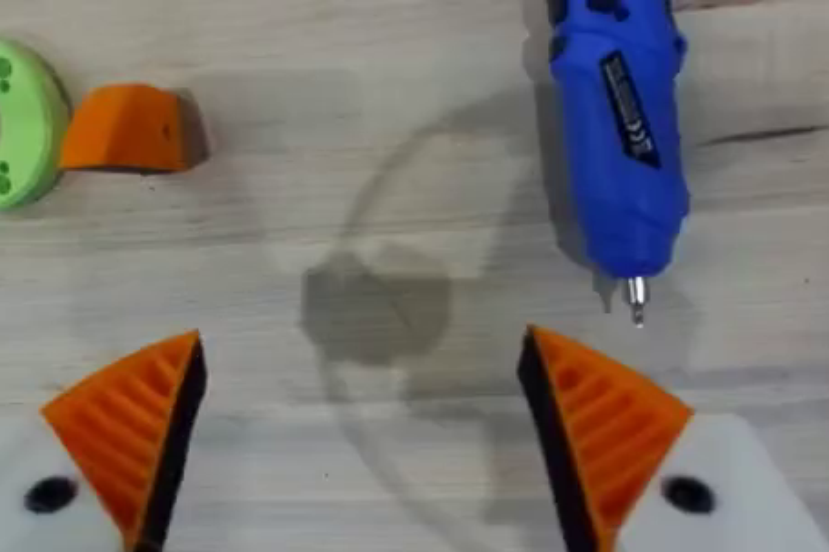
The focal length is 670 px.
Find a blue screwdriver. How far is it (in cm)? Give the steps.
Pixel: (618, 39)
Edges: (571, 163), (680, 162)
Span in the image = √((680 - 571)² + (163 - 162)²) = 109 px
True span ≈ 4.4 cm
Depth = focal length · true span / span in the image = 670 · 4.4 / 109 = 27.0 cm
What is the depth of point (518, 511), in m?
0.357
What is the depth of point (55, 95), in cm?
34.1
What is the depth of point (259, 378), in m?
0.364
